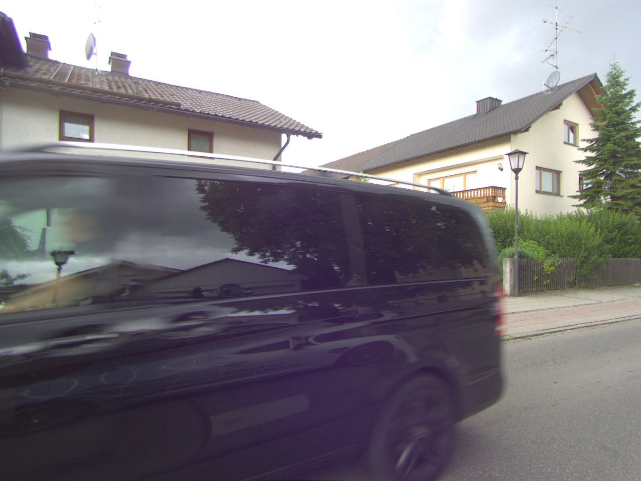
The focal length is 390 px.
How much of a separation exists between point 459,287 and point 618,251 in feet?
61.1

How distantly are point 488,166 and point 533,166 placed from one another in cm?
228

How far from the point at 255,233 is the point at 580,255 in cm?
1515

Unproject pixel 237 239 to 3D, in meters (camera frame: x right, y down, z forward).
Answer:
(-0.51, 0.00, 2.39)

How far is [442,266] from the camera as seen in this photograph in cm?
273

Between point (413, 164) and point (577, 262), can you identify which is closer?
point (577, 262)

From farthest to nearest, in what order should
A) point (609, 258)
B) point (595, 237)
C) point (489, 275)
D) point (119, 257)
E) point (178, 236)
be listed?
point (609, 258), point (595, 237), point (489, 275), point (178, 236), point (119, 257)

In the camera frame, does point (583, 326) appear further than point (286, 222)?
Yes

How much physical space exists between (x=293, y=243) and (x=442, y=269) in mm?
1165

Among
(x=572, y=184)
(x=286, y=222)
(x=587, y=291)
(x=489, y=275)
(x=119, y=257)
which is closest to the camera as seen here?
(x=119, y=257)

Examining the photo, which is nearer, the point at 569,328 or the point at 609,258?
the point at 569,328

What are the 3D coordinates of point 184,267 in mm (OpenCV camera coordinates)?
(-655, 127, 1861)

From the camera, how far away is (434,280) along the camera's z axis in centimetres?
261

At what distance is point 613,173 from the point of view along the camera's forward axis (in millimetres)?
19019

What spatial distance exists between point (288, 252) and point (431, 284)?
968 millimetres

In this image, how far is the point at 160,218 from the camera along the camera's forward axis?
1810 millimetres

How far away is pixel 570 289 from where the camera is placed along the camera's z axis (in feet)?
43.0

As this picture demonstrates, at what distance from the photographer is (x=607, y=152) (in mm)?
18982

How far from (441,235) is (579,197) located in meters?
25.1

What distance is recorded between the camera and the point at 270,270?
2037 millimetres

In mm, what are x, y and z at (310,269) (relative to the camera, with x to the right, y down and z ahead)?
(-64, 162, 2243)

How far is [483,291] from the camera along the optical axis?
2639 millimetres

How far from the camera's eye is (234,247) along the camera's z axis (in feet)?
7.45
